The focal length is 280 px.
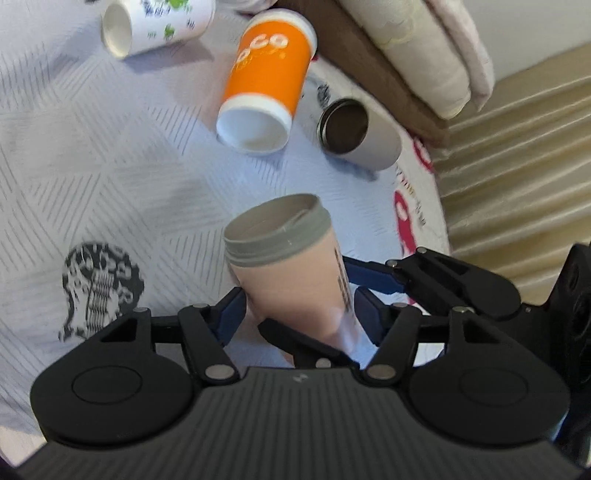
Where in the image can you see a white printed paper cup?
(159, 22)

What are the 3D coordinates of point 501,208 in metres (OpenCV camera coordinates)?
(0.779, -0.070, 0.844)

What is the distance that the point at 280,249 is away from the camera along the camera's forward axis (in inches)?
5.14

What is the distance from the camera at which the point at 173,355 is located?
134mm

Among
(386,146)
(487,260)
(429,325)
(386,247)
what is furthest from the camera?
(487,260)

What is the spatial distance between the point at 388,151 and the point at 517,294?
25.0 centimetres

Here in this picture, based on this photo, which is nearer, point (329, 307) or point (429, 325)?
point (429, 325)

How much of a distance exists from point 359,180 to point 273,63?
21.6 centimetres

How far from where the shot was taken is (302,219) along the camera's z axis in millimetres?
132

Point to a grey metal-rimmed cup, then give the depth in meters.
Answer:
[362,133], 0.292 meters

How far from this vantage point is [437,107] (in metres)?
0.620

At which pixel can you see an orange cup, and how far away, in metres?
(266, 81), 0.191 metres

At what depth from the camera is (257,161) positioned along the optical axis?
0.791ft

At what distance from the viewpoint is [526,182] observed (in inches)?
31.50

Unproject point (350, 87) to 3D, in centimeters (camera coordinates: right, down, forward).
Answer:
(11.3, -30.3, 53.5)

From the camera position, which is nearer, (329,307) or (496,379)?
(496,379)

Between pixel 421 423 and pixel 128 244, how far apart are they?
0.537ft

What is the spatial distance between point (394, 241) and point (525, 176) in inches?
35.27

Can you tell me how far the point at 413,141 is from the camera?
71.9 centimetres

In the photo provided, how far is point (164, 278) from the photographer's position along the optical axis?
0.500 ft
